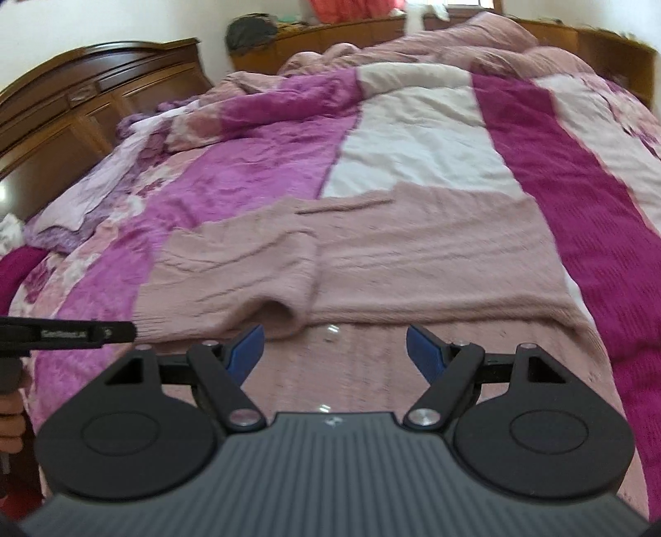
**Question:** Looking at this photo, what's the depth of the point at (281,282)? I need it in cm. Format: JSON
**Answer:** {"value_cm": 25.6}

**Question:** Roughly how far is the point at (280,489) from the point at (215,307) in the actual scene? I need it in cm. Format: JSON
**Answer:** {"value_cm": 26.2}

**Question:** What is the depth value of the point at (257,203)? I need it in cm. Format: JSON
**Answer:** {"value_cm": 45.3}

**Question:** What depth does the camera see the point at (149,113) at? I need it in cm. Format: JSON
**Answer:** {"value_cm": 121.5}

